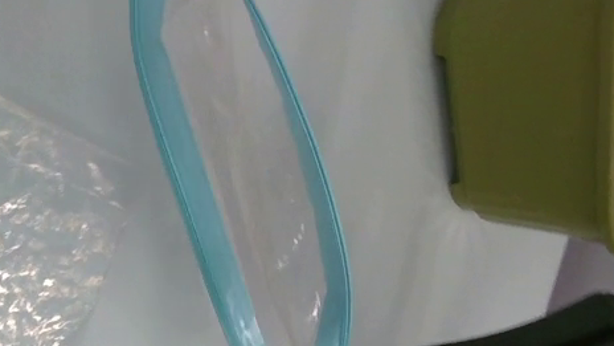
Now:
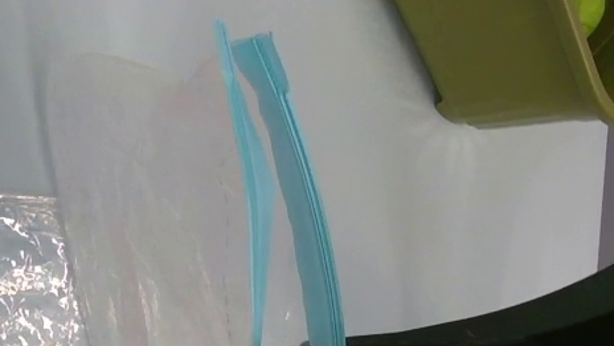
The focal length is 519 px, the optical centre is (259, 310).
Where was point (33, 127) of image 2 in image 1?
[99, 65]
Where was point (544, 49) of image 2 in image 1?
[577, 167]
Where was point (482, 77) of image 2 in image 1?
[508, 174]
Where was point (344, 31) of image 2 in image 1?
[400, 89]
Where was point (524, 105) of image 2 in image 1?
[539, 210]
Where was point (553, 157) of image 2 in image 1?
[521, 265]
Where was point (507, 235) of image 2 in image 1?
[471, 322]
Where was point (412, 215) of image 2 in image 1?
[404, 279]
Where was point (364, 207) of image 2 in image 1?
[369, 258]
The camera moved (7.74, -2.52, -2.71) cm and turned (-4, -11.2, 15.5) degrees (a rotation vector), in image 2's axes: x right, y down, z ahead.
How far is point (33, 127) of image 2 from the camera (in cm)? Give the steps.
Same point in image 1: (99, 65)
Lens distortion: small
With the camera's turn undone = (99, 65) rotated by (4, 11.2, -15.5) degrees = (138, 72)
Shift in x = 138 - 33 = 105 px
Pixels from centre = 138 - 259 = -121 px
Depth = (focal length * move right - pixels from centre * move ahead) / shift = (519 * 7.74 - (-121) * (-2.71)) / 105 = (4017.06 - 327.91) / 105 = 3689.15 / 105 = 35.1 cm
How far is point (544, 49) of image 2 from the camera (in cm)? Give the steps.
Same point in image 1: (577, 167)
Lens distortion: small
With the camera's turn undone = (577, 167) rotated by (4, 11.2, -15.5) degrees = (681, -9)
Shift in x = 681 - 544 = 137 px
Pixels from centre = 681 - 259 = 422 px
Depth = (focal length * move right - pixels from centre * move ahead) / shift = (519 * 7.74 - 422 * (-2.71)) / 137 = (4017.06 - (-1143.62)) / 137 = 5160.68 / 137 = 37.7 cm
